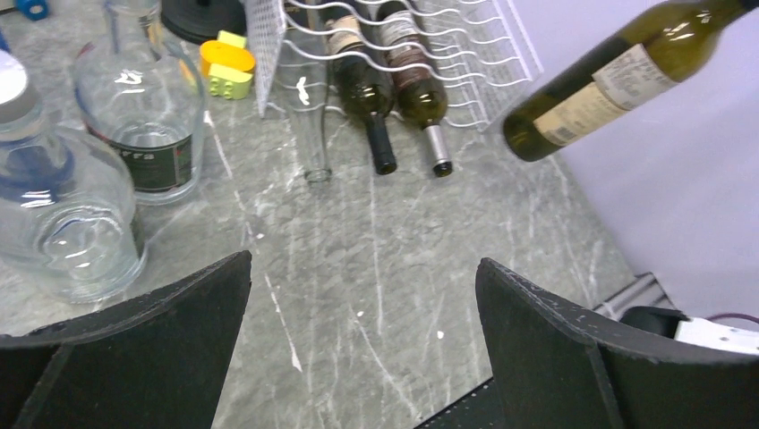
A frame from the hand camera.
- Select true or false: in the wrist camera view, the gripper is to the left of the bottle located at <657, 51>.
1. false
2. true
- 2
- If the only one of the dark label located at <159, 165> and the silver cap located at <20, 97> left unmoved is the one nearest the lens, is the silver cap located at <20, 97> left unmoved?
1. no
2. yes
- 2
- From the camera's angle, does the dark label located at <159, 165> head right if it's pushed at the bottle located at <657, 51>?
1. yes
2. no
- 1
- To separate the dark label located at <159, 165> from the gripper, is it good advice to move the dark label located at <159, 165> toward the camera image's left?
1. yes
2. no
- 1
